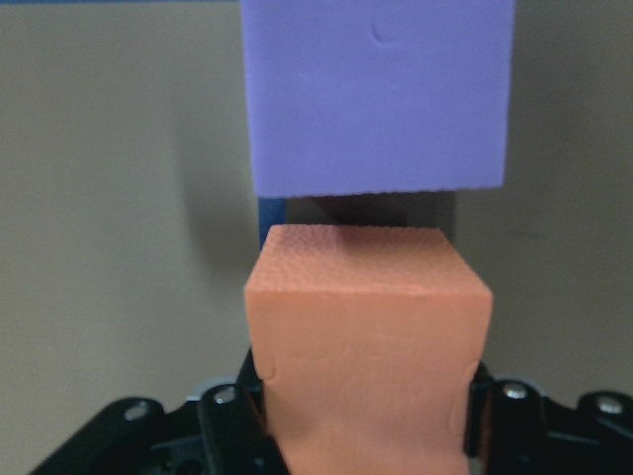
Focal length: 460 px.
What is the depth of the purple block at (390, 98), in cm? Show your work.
Physical span ~ 5.8 cm
Opposite edges: (246, 98), (508, 98)
Apparent span = 508 - 246 = 262 px
Depth = focal length * physical span / apparent span = 460 * 5.8 / 262 = 10.2 cm
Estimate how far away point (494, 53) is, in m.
0.099
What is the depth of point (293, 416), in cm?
10.0
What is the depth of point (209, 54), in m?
0.158
